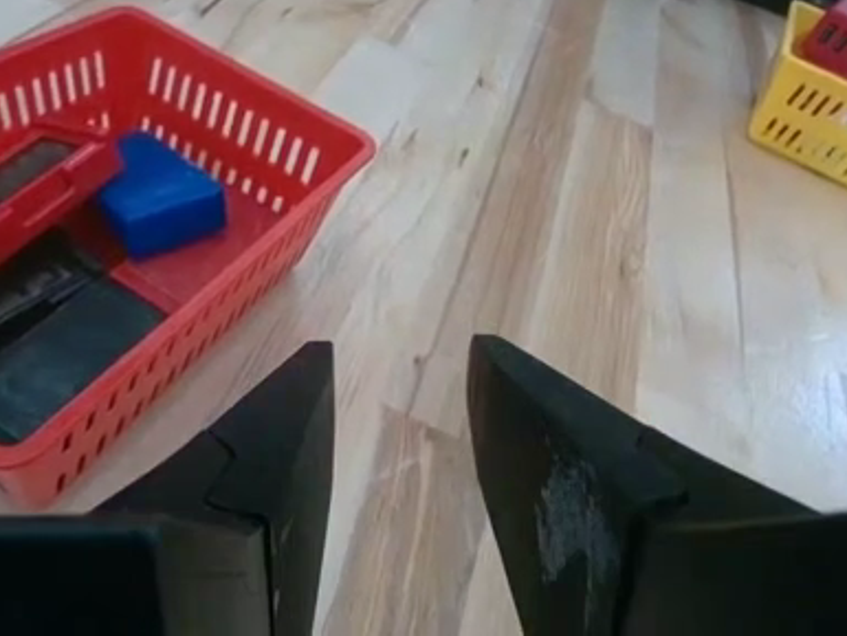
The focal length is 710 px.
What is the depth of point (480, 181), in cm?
33.9
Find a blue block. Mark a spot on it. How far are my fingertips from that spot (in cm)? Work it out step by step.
Where the fingertips would meet: pixel (410, 371), depth ≈ 11.0 cm
Blue block: pixel (159, 203), depth ≈ 22.8 cm
Forward = object depth − fingertip depth = 22.8 − 11.0 = 11.8 cm
Right of the fingertips ≈ -6.9 cm
Down from the fingertips ≈ -3.3 cm
Total distance = √(forward² + right² + down²) = √(11.8² + (-6.9)² + (-3.3)²) = 14.1 cm
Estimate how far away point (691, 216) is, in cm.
35.9
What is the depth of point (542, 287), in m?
0.30
